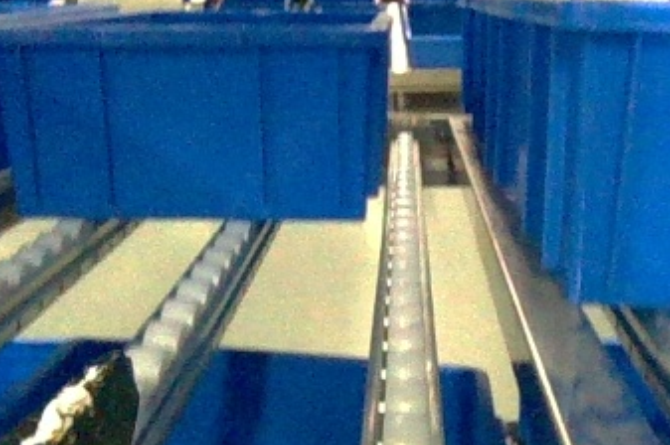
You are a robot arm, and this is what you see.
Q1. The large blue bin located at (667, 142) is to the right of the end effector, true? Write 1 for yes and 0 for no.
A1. 1

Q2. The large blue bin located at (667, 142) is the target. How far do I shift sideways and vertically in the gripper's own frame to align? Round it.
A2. Right by 13 cm, down by 13 cm.

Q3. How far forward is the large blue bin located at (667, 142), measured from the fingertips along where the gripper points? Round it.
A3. About 31 cm.

